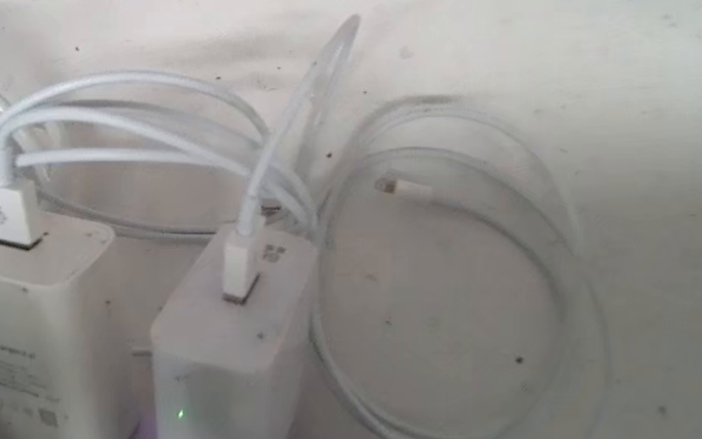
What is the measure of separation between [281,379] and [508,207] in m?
0.10

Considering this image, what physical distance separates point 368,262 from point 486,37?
0.297 feet

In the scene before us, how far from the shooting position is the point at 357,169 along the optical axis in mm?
206

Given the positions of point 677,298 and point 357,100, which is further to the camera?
point 357,100

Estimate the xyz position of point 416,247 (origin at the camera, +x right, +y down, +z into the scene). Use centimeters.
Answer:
(2.1, 0.8, 19.7)

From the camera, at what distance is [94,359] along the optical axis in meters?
0.13

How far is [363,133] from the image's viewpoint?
20.9 centimetres

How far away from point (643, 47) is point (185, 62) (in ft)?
0.55

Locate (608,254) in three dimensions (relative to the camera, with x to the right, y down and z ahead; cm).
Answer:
(7.9, 1.0, 19.3)

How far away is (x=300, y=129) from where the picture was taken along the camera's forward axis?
21.1 centimetres

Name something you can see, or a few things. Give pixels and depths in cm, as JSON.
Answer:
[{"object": "cream-white charger", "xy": [15, 337], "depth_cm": 12.4}]

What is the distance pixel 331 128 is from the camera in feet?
0.69

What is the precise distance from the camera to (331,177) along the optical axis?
20.5 centimetres

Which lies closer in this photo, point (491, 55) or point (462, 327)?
point (462, 327)

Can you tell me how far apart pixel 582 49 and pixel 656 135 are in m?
0.04

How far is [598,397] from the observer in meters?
0.18

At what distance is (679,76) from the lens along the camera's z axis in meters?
0.21

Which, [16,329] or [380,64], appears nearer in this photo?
[16,329]
